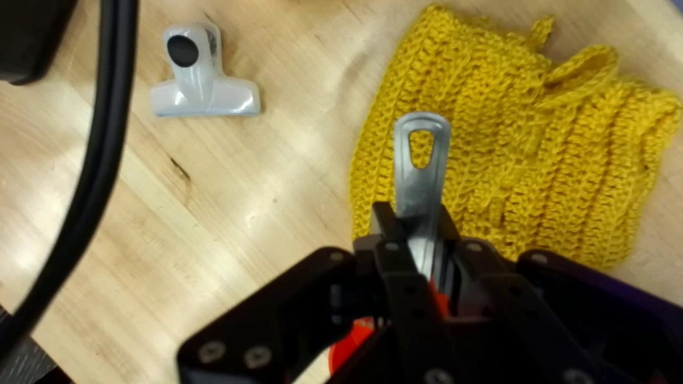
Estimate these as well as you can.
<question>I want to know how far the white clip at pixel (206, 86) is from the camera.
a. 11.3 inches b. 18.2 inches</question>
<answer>a</answer>
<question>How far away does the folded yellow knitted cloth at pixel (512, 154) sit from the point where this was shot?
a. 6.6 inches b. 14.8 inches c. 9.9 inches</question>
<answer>c</answer>
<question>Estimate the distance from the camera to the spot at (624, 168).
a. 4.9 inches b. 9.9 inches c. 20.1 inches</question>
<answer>b</answer>
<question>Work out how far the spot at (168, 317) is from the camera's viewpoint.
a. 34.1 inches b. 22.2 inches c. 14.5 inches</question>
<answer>c</answer>
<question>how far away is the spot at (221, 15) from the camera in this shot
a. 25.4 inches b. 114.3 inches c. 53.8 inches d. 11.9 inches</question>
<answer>d</answer>
